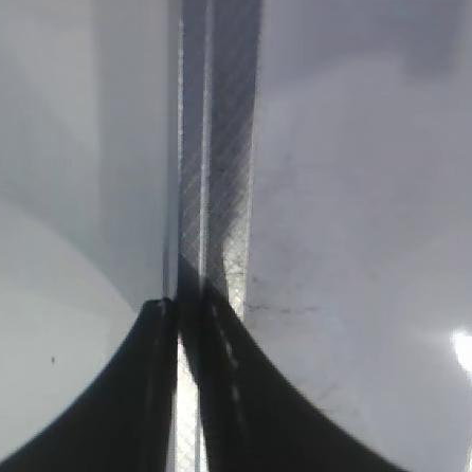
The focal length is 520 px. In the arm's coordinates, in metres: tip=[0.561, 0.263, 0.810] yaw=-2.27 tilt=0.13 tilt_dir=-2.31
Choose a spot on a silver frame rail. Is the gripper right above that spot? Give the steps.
Silver frame rail: at (210, 176)
Where the gripper would land: (184, 331)
Offset right in the image ≈ 0.005 m
Offset up in the image ≈ 0.041 m
Image right, in the arm's axes = (cos(yaw), sin(yaw)) = (cos(-2.27), sin(-2.27)) = (-0.644, -0.765)
Image up, in the arm's axes = (-sin(yaw), cos(yaw)) = (0.765, -0.644)
Move = offset right × image right + offset up × image up = 0.005 × (-0.644, -0.765) + 0.041 × (0.765, -0.644) = (0.028, -0.030) m
Goal = tip + move = (0.561, 0.263) + (0.028, -0.030) = (0.589, 0.233) m
Length of the move = √(0.028² + (-0.030)²) = 0.041 m
Lined up (within 0.02 m)? 0.041 ≥ 0.02, so no
